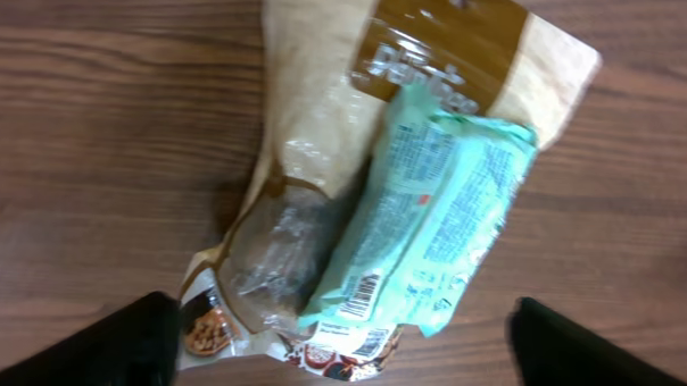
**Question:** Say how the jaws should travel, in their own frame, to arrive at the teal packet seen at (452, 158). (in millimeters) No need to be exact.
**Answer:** 46 millimeters to the right, 15 millimeters up, 69 millimeters forward

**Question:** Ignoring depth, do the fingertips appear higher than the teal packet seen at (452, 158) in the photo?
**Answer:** no

